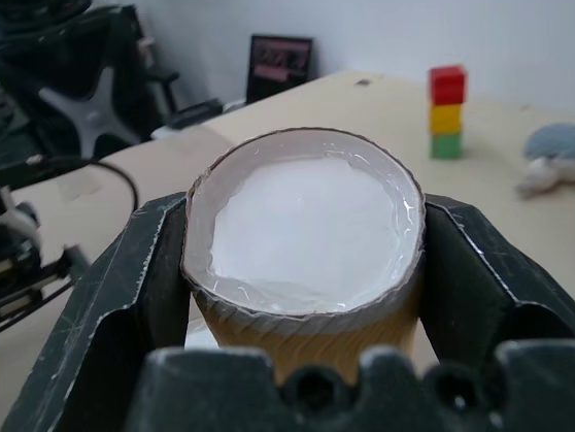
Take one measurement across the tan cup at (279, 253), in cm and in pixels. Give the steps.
Real size ≈ 4.7 cm
Endpoints: (184, 248), (419, 261)
Size in the image = √((419 − 184)² + (261 − 248)²) = 235 px
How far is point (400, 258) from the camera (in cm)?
7.8
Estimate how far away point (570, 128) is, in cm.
43.9
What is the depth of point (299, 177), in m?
0.102
